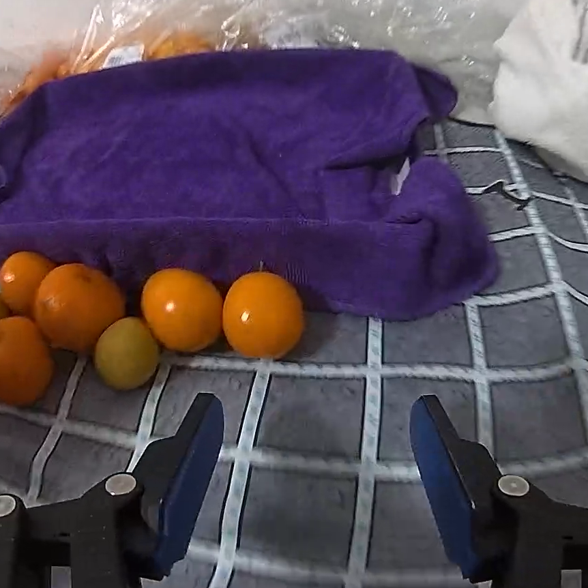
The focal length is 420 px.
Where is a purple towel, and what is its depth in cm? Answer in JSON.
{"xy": [223, 166], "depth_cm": 24.0}
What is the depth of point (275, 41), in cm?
31.4
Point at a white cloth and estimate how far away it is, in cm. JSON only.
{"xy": [567, 95], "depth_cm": 20.0}
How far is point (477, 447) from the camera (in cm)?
8.7
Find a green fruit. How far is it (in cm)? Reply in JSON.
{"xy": [128, 354], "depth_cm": 15.1}
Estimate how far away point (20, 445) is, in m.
0.139
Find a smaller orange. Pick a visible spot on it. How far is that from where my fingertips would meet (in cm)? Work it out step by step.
Where the fingertips would meet: at (319, 412), depth ≈ 12.9 cm
Smaller orange: at (265, 314), depth ≈ 15.3 cm
Forward = object depth − fingertip depth = 15.3 − 12.9 = 2.4 cm
Right of the fingertips ≈ -2.0 cm
Down from the fingertips ≈ -3.0 cm
Straight-line distance = √(forward² + right² + down²) = √(2.4² + (-2.0)² + (-3.0)²) = 4.3 cm
